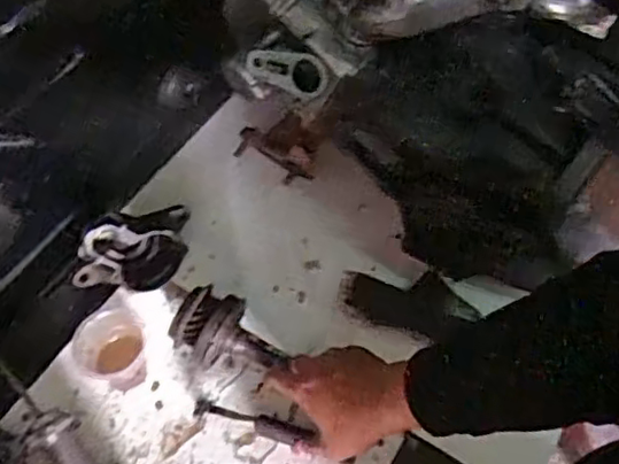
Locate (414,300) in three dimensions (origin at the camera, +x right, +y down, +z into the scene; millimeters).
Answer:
(117, 74, 763)

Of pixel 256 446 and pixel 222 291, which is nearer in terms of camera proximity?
pixel 256 446

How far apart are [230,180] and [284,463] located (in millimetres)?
333

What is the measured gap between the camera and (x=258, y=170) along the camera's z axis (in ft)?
2.809

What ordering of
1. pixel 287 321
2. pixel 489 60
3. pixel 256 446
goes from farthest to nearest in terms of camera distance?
pixel 287 321, pixel 256 446, pixel 489 60

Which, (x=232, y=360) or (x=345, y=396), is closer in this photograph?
(x=345, y=396)

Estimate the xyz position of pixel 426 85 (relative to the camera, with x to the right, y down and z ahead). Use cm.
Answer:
(11.1, -13.8, 62.8)

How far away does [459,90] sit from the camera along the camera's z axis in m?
0.621

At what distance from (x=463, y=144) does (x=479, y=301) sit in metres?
0.203

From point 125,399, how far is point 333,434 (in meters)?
0.258

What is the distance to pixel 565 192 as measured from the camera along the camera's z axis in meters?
0.640

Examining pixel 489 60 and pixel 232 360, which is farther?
pixel 232 360

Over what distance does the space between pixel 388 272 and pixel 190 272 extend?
0.230 meters

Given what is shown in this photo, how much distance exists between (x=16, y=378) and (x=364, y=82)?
0.463 meters

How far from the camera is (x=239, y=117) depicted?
853mm

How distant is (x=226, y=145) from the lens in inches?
33.88

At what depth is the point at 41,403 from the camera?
2.461 feet

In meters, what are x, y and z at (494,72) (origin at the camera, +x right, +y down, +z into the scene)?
(0.172, -0.148, 0.613)

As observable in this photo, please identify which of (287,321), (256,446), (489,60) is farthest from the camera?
(287,321)

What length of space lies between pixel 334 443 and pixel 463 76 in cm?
35.2

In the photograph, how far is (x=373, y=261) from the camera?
0.817 meters

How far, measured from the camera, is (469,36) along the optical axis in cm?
60.1

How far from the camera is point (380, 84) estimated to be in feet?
2.072
